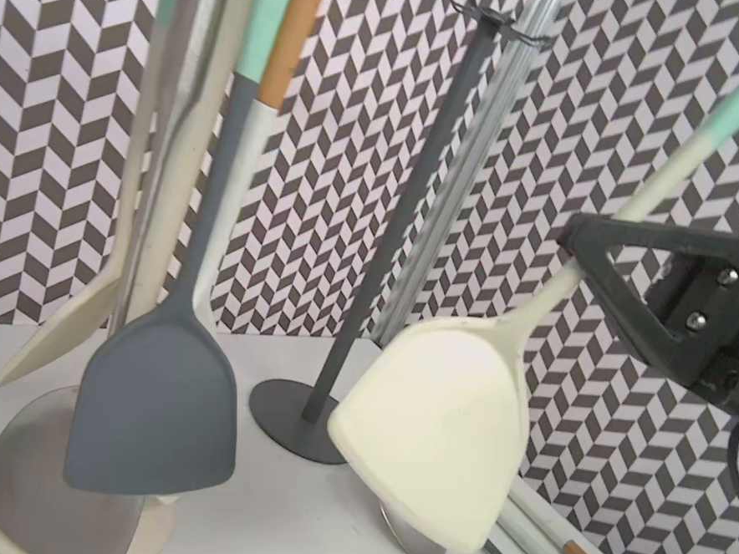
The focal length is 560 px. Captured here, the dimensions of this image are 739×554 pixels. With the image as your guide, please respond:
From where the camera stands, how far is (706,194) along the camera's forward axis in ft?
2.35

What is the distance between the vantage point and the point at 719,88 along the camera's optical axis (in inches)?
28.61

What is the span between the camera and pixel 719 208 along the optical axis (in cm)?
70.6

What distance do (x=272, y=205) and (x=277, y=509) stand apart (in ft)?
1.20

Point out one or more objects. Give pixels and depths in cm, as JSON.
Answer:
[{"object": "cream utensil rack", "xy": [6, 540], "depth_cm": 30.2}, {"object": "dark grey spatula", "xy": [152, 409], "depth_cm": 29.2}]

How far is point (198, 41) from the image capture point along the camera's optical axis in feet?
0.82

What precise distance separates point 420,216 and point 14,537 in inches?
28.77

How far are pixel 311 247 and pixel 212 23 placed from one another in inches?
21.22

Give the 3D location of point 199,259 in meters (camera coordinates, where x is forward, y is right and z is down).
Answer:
(0.287, -0.090, -0.007)

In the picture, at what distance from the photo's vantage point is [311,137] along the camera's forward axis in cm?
70.1

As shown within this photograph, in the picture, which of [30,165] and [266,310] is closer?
[30,165]

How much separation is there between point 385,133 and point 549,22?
0.923 feet

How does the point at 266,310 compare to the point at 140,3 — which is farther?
the point at 266,310

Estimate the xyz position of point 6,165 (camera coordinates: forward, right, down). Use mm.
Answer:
(465, -325, -93)

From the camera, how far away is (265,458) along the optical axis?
0.52 metres

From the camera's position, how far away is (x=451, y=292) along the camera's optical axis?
3.054 ft

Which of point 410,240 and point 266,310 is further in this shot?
point 410,240

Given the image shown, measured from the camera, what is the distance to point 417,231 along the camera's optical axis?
3.068 feet
